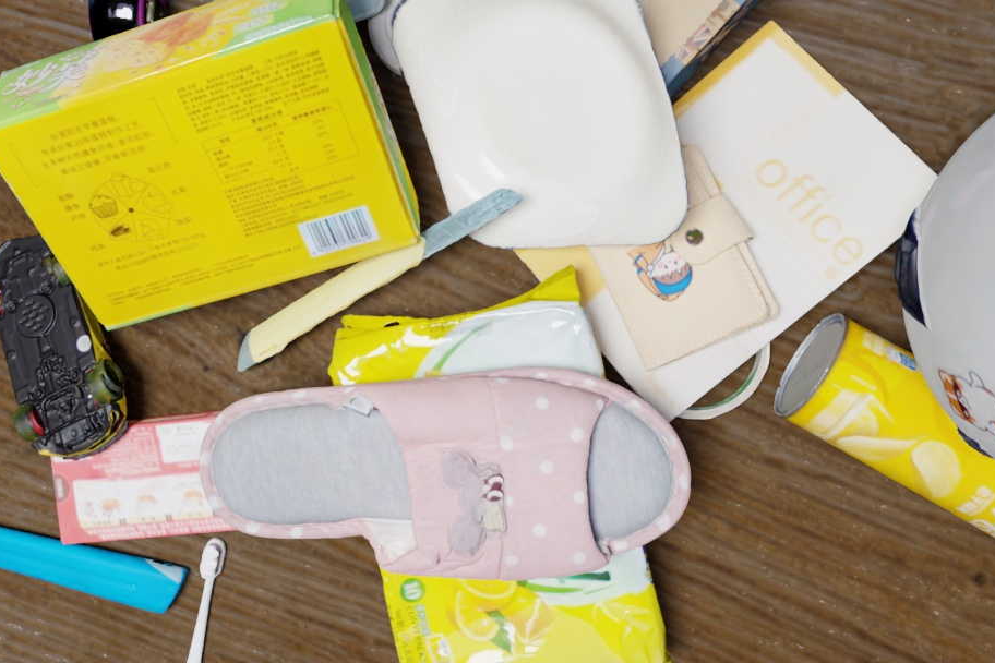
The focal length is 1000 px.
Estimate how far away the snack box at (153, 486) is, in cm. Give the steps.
Opposite edges: (60, 539), (216, 413)
Physical size: about 13.2 cm
Apparent size = sqrt((216 - 60)^2 + (539 - 413)^2) = 201 px
Depth = focal length * physical size / apparent size = 1000 * 13.2 / 201 = 65.7 cm
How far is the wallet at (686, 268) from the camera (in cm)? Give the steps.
Opposite edges: (682, 145), (766, 321)
Physical size: about 11.4 cm
Apparent size = sqrt((766 - 682)^2 + (321 - 145)^2) = 195 px
Depth = focal length * physical size / apparent size = 1000 * 11.4 / 195 = 58.5 cm
